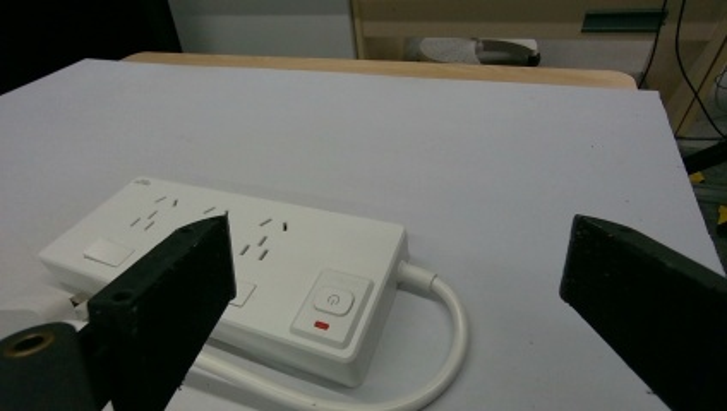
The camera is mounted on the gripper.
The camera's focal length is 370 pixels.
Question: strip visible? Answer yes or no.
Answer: Yes

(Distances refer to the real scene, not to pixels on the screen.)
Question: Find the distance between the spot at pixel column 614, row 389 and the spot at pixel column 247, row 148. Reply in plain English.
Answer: Measured in 3D, the distance from the spot at pixel column 614, row 389 to the spot at pixel column 247, row 148 is 311 millimeters.

